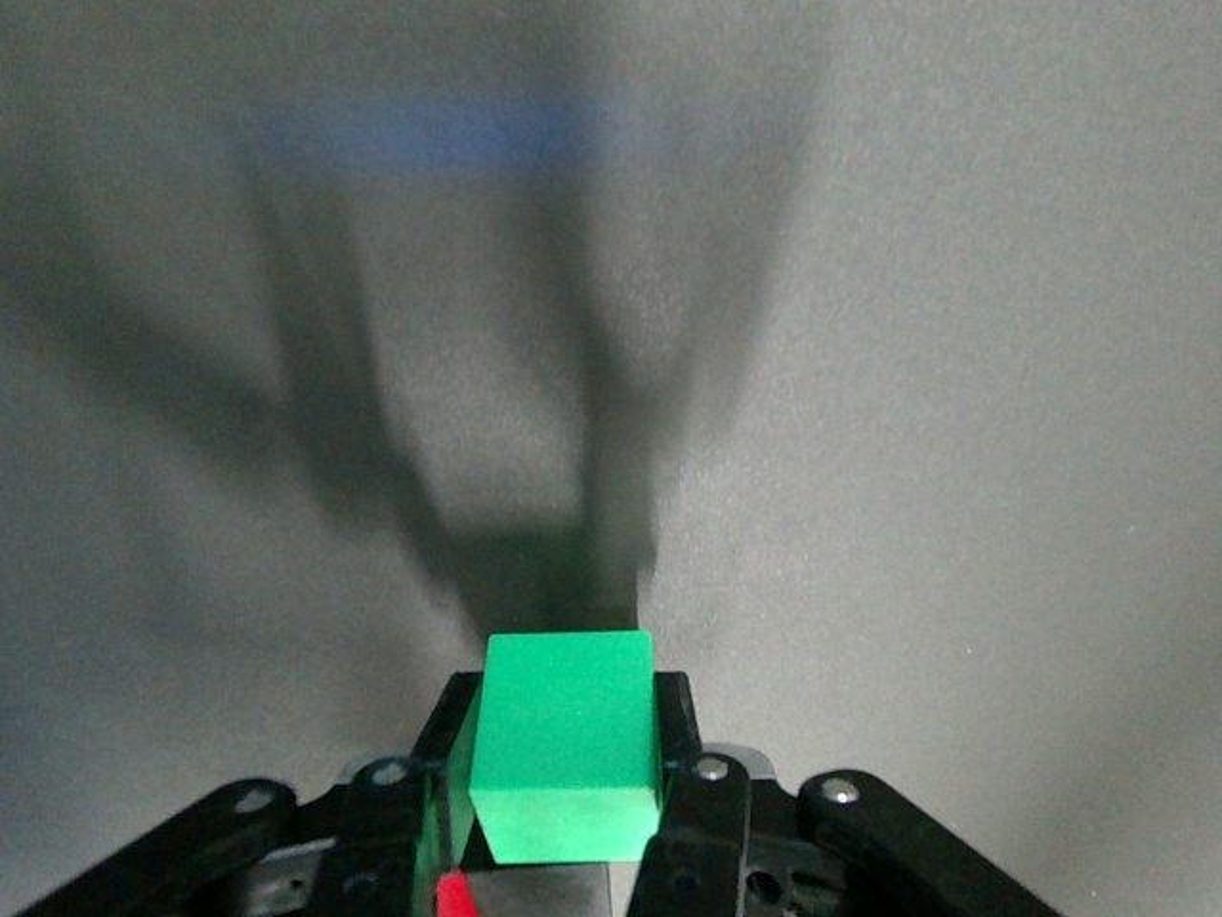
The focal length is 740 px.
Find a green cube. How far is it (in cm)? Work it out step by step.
Position in the image: (566, 772)
Endpoints: (561, 634), (567, 860)
Size in pixels = √((567 − 561)² + (860 − 634)²) = 226 px
True size ≈ 4.2 cm
Depth = focal length × true size ÷ size in pixels = 740 × 4.2 ÷ 226 = 13.8 cm
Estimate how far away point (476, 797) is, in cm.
12.6
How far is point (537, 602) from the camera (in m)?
0.170
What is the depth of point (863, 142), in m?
0.114
